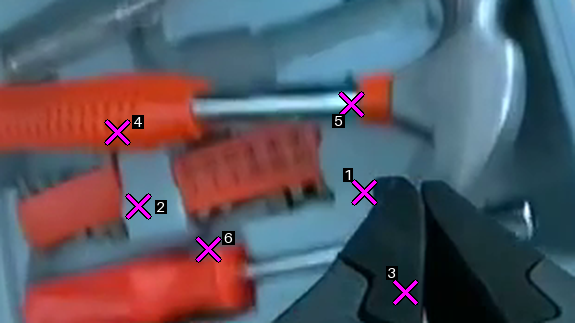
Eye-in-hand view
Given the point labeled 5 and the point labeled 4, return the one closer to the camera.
point labeled 5
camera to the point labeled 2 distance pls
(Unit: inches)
7.6
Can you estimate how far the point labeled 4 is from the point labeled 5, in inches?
2.8
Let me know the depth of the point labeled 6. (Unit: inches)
7.2
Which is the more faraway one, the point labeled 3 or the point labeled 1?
point labeled 1
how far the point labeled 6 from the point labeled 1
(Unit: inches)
2.1
